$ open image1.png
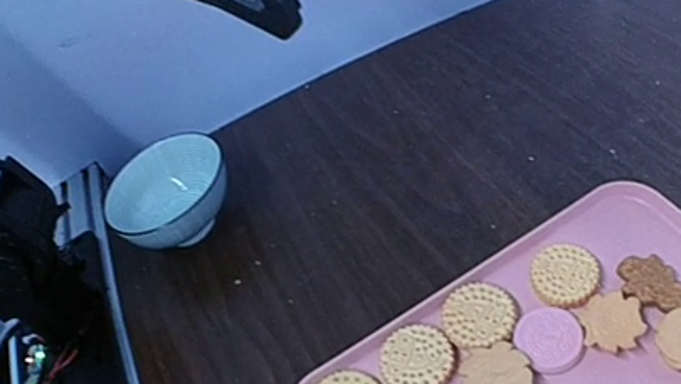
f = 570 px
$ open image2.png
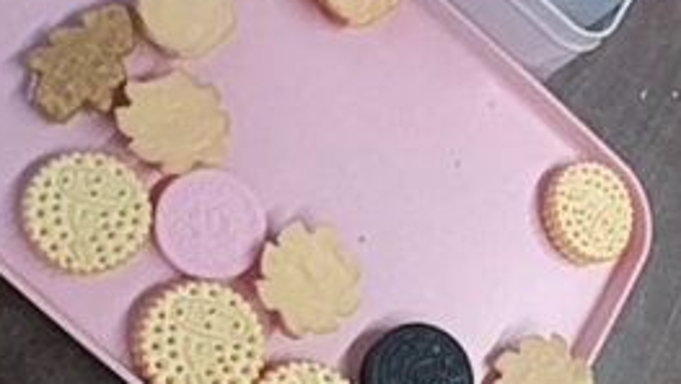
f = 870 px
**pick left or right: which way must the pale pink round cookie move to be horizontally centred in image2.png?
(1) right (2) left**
1

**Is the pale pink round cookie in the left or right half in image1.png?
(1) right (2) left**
1

